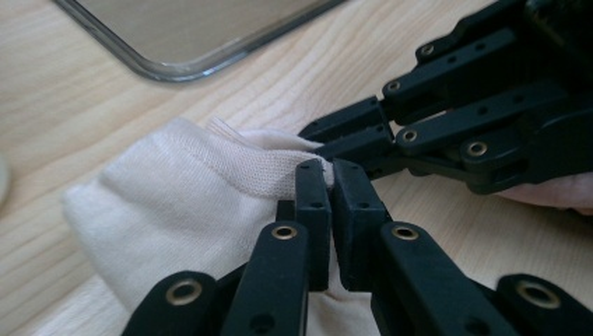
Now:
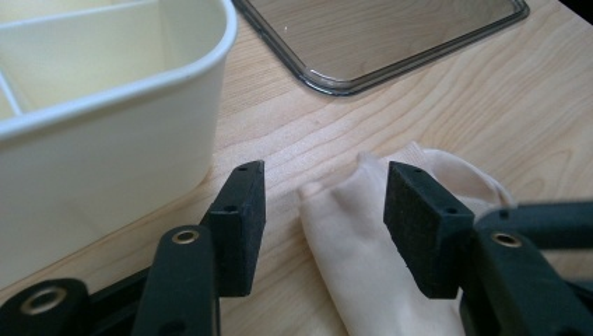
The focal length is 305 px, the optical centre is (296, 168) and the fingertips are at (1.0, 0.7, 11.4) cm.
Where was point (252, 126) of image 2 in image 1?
[77, 137]
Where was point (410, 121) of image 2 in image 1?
[279, 92]
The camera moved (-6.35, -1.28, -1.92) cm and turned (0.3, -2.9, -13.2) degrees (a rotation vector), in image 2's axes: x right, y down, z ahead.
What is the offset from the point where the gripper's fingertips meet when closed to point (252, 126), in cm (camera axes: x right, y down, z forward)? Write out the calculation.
Same point in image 1: (77, 137)
Lens distortion: small
Without the rotation = (77, 137) rotated by (-0.3, 2.9, 13.2) degrees = (112, 94)
Shift in x = 112 - 252 = -140 px
Pixels from centre = 112 - 296 = -184 px
Depth = (focal length · move right - pixels from centre · move ahead) / shift = (305 · (-6.35) - (-184) · (-1.92)) / (-140) = (-1936.75 - 353.28) / (-140) = -2290.03 / (-140) = 16.4 cm
Right of the camera = (x - centre x) · depth / focal length = (252 - 296) · 16.4 / 305 = -2.4 cm
Down from the camera = (y - centre y) · depth / focal length = (126 - 168) · 16.4 / 305 = -2.3 cm
Offset = (right, down, depth) - fingertips = (-2.4, -2.3, 16.4) - (1.0, 0.7, 11.4) = (-3.4, -3.0, 5.0) cm
Between the fingers? no
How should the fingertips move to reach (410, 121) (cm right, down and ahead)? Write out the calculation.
Same point in image 1: (279, 92)
Lens distortion: small
Without the rotation = (279, 92) rotated by (-0.3, 2.9, 13.2) degrees = (312, 94)
Shift in x = 312 - 410 = -98 px
Pixels from centre = 312 - 296 = 16 px
Depth = (focal length · move right - pixels from centre · move ahead) / shift = (305 · (-6.35) - 16 · (-1.92)) / (-98) = (-1936.75 - (-30.72)) / (-98) = -1906.03 / (-98) = 19.4 cm
Right of the camera = (x - centre x) · depth / focal length = (410 - 296) · 19.4 / 305 = 7.3 cm
Down from the camera = (y - centre y) · depth / focal length = (121 - 168) · 19.4 / 305 = -3.0 cm
Offset = (right, down, depth) - fingertips = (7.3, -3.0, 19.4) - (1.0, 0.7, 11.4) = (6.3, -3.7, 8.0) cm
Between the fingers? no
